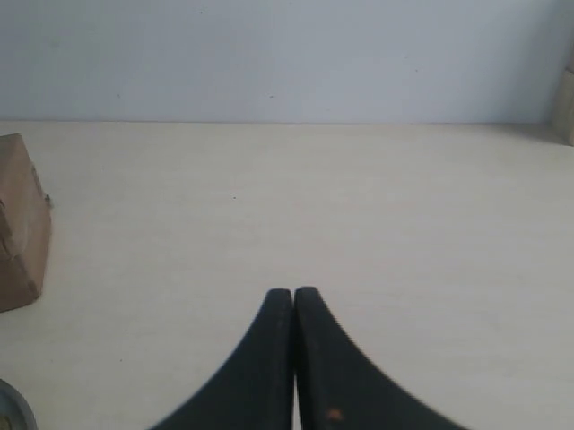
Camera-to-spot at (21, 196) range? (Unit: meters)
Answer:
~0.392m
closer one? the spot at (526, 381) / the spot at (494, 275)
Answer:
the spot at (526, 381)
The spot at (508, 276) or the spot at (103, 405): which one is nearer the camera?
Answer:
the spot at (103, 405)
Depth of the spot at (445, 340) minus depth of the spot at (247, 399)? (Unit: meters)
Answer:
~0.264m
If I drew a straight line from the spot at (21, 196) to the spot at (494, 275), how long would it be? (Unit: meters)
Answer:
~0.419m
